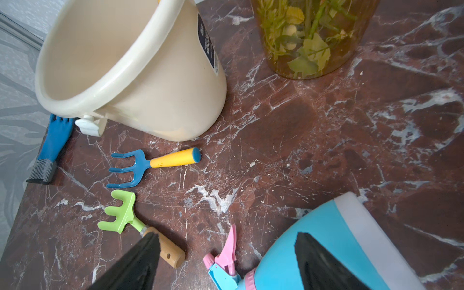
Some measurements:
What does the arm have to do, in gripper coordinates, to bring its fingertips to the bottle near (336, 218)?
Right: 0.093m, down: 0.026m and forward: 0.037m.
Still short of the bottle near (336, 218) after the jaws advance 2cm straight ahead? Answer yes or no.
Yes.
